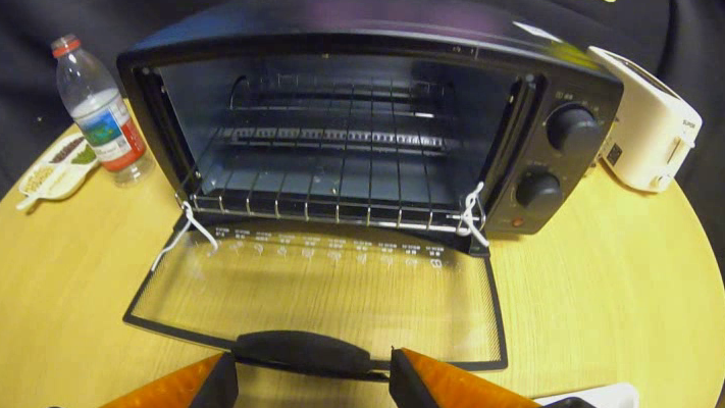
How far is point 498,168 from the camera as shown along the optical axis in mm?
222

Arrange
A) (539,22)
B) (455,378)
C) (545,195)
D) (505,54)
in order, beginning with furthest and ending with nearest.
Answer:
(539,22) > (545,195) > (505,54) > (455,378)

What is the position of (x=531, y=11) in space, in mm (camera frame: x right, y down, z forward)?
(348, -424, 460)

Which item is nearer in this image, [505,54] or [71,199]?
[505,54]

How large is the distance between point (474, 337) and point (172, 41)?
0.324m

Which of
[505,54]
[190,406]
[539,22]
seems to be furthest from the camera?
[539,22]

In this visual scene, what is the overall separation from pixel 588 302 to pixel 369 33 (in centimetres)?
30.3

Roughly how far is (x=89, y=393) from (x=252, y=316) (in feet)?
0.611

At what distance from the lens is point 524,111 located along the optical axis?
0.607 feet

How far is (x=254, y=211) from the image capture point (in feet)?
0.798

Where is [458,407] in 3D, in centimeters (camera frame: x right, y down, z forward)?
(3.7, 8.0, 8.9)

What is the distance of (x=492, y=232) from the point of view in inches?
11.39

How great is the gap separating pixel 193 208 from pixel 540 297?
313mm

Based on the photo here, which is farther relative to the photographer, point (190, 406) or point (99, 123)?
point (99, 123)

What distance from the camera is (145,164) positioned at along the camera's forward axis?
33.8cm

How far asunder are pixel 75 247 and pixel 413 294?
1.177 feet

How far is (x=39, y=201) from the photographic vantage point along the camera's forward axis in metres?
0.302

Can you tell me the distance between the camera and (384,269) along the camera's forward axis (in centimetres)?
26.3

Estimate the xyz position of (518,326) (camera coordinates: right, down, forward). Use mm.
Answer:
(129, 110, 225)

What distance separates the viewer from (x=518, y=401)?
86 mm

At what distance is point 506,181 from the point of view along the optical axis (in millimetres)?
224

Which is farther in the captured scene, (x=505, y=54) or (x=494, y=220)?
(x=494, y=220)

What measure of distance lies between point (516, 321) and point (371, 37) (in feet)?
0.826
